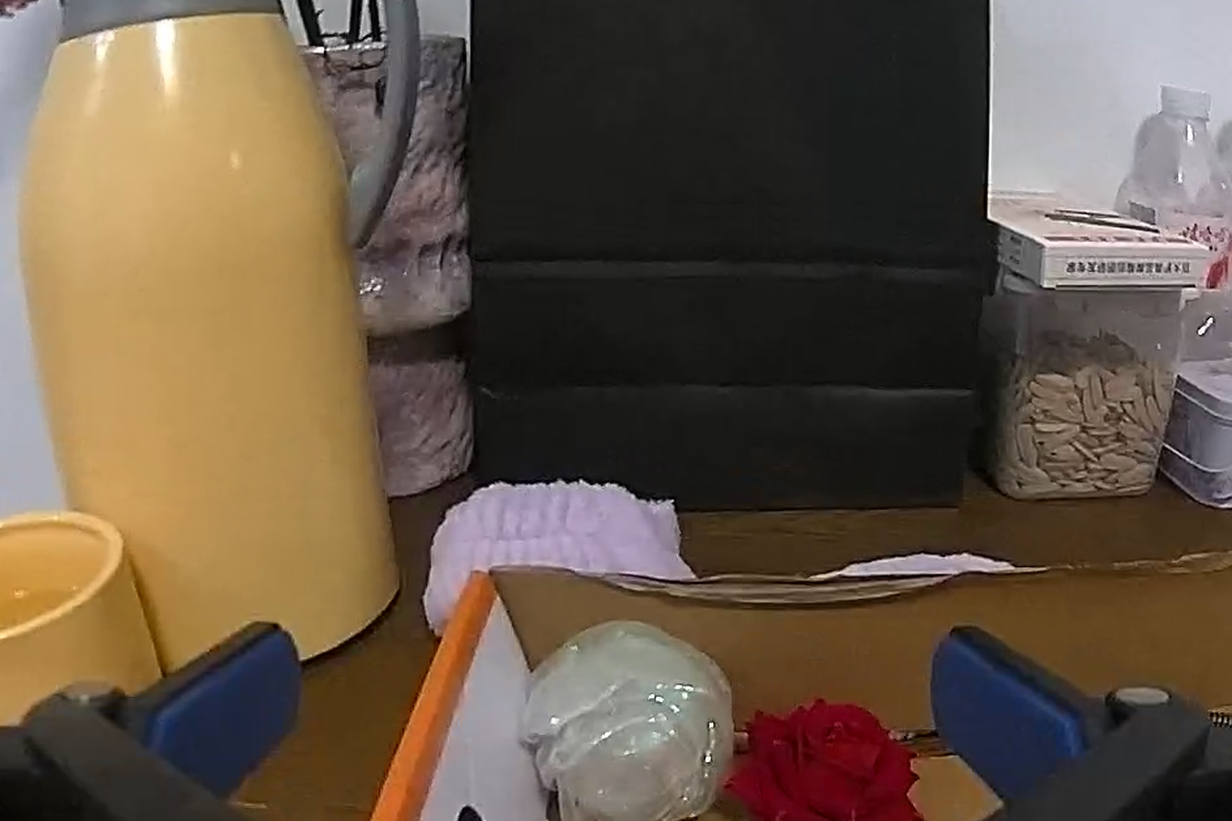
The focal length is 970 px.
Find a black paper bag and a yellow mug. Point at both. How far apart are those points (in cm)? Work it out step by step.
Black paper bag: at (736, 254), depth ≈ 46.3 cm
Yellow mug: at (3, 643), depth ≈ 24.3 cm
Gap across the image ≈ 28.1 cm
Depth gap = 46.3 - 24.3 = 22.0 cm
Straight-line distance = √(gap across the image² + depth gap²) = √(28.1² + 22.0²) = 35.7 cm
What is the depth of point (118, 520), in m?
0.33
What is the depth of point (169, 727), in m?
0.10
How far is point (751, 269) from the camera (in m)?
0.46
